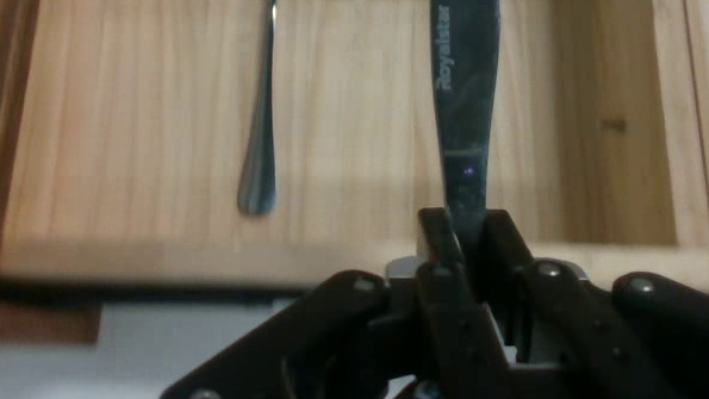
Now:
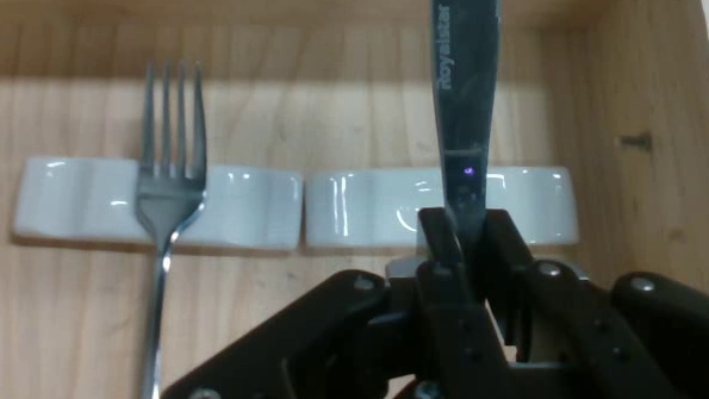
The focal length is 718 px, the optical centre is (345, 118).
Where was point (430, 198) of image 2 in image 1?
out of view
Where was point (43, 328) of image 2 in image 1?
[199, 35]
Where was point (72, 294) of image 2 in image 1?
[216, 16]
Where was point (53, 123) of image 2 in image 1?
out of view
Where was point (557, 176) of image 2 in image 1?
out of view
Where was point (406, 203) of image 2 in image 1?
out of view
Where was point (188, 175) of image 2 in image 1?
out of view
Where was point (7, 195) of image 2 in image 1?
out of view
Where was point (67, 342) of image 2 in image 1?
[214, 44]
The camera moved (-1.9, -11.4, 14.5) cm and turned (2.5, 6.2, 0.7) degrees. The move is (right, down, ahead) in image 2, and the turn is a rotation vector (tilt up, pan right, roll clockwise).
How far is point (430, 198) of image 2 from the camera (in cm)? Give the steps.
Same point in image 1: out of view, so can't triangulate
Depth by eye: about 30.1 cm
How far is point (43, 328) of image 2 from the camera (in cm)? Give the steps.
Same point in image 1: (199, 35)
Lens distortion: small
Corrected for the turn = (199, 35) rotated by (-2.5, -6.2, -0.7) degrees = (116, 67)
Disparity in y = 67 - 328 = -261 px
Pixels from centre = 67 - 118 = -51 px
Depth = (focal length * move down - pixels from centre * move ahead) / disparity = (718 * (-11.4) - (-51) * 14.5) / (-261) = (-8185.2 - (-739.5)) / (-261) = -7445.7 / (-261) = 28.5 cm
